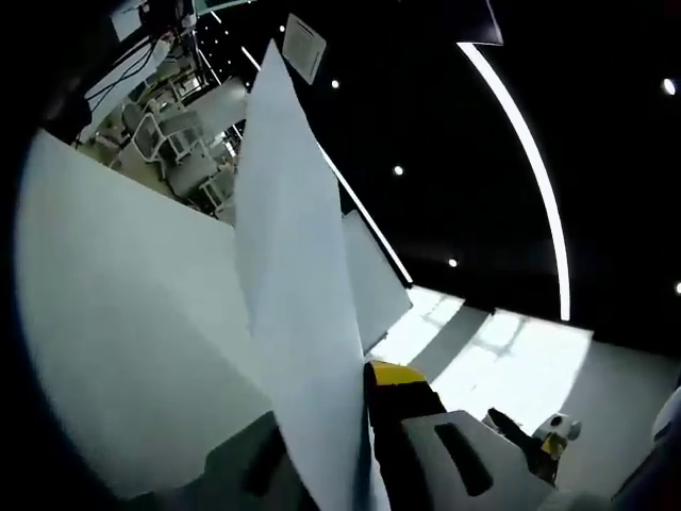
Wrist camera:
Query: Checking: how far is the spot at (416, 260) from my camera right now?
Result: 4.50 m
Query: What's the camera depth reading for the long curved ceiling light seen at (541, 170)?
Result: 1.19 m
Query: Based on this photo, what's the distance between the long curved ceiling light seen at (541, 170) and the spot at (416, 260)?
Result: 3.39 m
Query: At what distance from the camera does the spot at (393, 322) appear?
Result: 1.66 m
